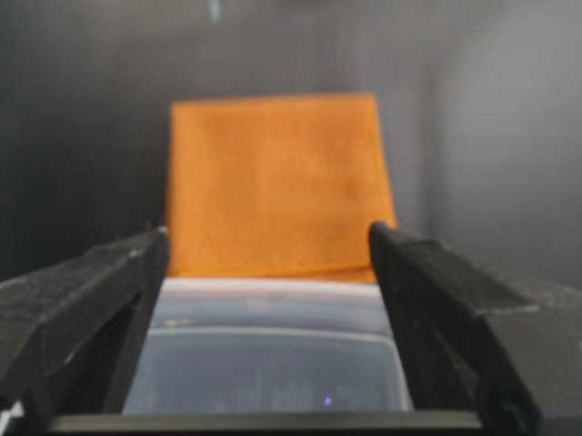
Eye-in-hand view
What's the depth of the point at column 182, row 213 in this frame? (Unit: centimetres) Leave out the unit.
41
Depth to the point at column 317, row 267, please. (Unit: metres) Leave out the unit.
0.39
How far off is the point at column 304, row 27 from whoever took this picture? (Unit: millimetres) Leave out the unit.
491
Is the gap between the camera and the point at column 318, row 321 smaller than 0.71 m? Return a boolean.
true
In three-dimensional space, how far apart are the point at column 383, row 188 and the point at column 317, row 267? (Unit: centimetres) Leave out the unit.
8
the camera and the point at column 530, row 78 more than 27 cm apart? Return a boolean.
true
